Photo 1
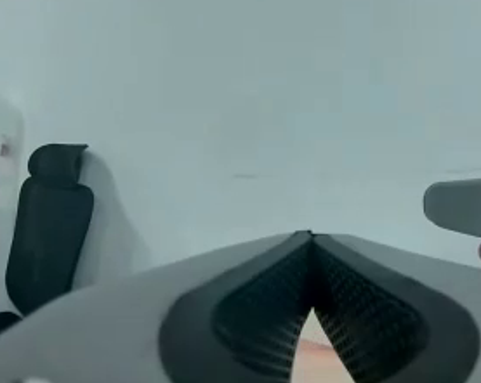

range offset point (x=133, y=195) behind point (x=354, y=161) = 19 centimetres
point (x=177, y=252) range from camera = 96 centimetres
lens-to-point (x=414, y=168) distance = 76 centimetres
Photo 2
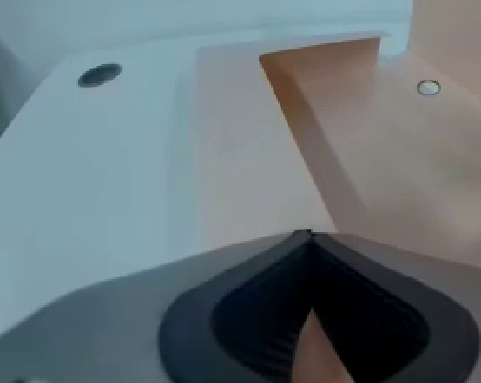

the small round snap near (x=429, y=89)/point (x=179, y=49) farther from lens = point (x=179, y=49)
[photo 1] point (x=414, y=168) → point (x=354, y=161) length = 21 centimetres
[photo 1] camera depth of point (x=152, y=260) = 99 centimetres
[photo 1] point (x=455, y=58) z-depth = 67 centimetres
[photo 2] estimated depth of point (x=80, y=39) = 40 centimetres
